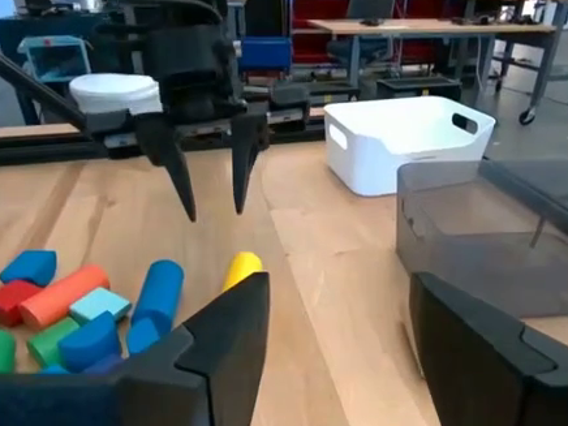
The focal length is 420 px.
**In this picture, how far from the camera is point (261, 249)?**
The camera sees point (261, 249) at a depth of 42.6 cm.

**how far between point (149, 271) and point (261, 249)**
The segment joining point (149, 271) and point (261, 249) has a length of 11.5 cm.

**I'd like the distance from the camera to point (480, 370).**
The estimated depth of point (480, 370) from the camera is 6.9 cm.

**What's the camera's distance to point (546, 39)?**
The range from the camera to point (546, 39) is 312.7 cm.

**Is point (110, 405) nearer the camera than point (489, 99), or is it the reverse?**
Of point (110, 405) and point (489, 99), nearest the camera position is point (110, 405).

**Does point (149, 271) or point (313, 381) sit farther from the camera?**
From the camera's viewpoint, the farther of point (149, 271) and point (313, 381) is point (149, 271).

